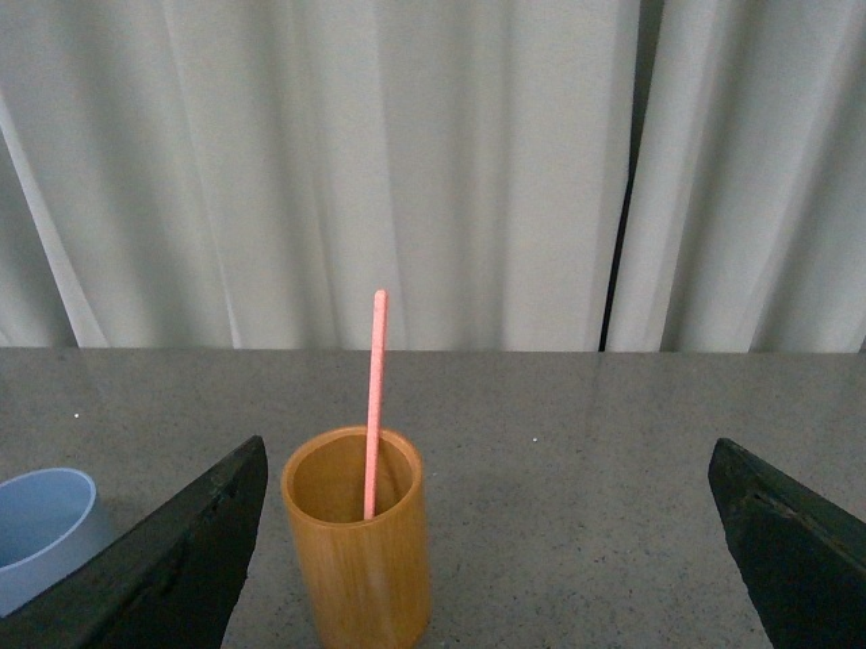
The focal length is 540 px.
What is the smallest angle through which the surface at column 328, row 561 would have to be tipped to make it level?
88°
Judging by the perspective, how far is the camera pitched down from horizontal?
29°
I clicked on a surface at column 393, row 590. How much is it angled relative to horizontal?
90°
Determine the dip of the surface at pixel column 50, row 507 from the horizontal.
77°
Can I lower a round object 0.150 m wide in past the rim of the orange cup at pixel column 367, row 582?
No
